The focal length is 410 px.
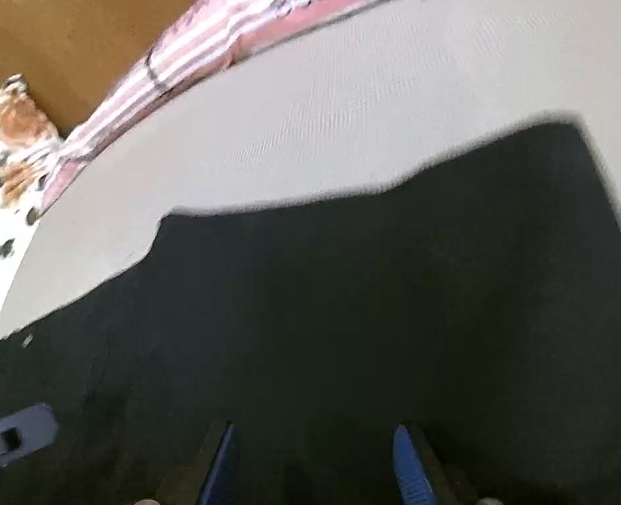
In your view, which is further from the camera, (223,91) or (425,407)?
(223,91)

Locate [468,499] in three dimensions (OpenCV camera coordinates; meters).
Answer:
(0.036, 0.053, 0.074)

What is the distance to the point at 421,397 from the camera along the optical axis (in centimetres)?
13.7

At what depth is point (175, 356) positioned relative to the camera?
211 millimetres

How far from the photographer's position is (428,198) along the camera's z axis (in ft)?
0.606

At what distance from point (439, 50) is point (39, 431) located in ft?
1.096

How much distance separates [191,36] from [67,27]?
37.3 cm

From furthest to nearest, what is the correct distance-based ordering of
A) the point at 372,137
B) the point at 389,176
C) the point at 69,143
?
the point at 69,143 → the point at 372,137 → the point at 389,176

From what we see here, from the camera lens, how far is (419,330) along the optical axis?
15.2 centimetres

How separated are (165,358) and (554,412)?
0.195 m

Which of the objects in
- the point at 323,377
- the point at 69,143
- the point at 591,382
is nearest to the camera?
the point at 591,382

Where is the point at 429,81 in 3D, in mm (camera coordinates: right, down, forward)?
(78, -117, 249)

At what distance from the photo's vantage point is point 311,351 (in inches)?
6.72

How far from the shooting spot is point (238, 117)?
36.0 cm

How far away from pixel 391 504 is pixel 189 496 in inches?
3.07

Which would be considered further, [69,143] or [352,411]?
[69,143]

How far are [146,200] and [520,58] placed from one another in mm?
338

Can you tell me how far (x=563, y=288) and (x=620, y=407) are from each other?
0.160ft

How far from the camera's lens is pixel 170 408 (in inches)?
7.69

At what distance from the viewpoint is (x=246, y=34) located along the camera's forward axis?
0.414m

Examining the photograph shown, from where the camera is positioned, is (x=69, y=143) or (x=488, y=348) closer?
(x=488, y=348)

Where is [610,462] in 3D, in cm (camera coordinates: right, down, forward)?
(9.6, 6.1, 9.0)

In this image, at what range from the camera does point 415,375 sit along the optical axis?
14.3 centimetres
